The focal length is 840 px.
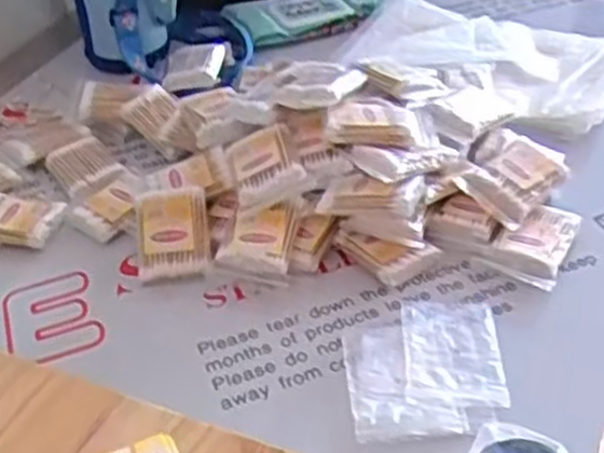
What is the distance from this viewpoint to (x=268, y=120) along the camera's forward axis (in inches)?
28.15

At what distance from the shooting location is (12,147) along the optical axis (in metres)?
0.81

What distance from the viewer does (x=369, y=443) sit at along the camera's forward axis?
1.752 feet

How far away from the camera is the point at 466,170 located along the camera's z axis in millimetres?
702

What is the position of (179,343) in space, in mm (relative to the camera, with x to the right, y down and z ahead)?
(-91, 87, 619)

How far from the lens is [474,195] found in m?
0.69

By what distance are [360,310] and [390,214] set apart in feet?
0.26

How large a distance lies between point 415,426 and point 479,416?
0.04 metres

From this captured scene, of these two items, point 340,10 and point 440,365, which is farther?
point 340,10

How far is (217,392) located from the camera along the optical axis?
582 millimetres

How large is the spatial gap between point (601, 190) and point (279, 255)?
0.933 ft

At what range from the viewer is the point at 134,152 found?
0.82 metres

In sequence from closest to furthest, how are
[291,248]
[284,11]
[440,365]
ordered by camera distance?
[440,365] < [291,248] < [284,11]

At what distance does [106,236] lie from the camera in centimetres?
71.4

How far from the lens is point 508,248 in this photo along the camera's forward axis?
0.66 metres

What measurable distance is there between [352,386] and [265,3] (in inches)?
23.93

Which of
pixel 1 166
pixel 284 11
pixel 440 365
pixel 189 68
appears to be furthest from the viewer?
pixel 284 11

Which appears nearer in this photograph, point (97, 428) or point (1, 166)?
point (97, 428)

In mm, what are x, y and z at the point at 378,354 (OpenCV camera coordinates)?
(54, 90, 592)

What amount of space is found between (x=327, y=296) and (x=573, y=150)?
0.28 m

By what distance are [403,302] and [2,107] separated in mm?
521

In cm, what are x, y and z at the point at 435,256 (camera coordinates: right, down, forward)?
(10.5, 2.3, 66.1)
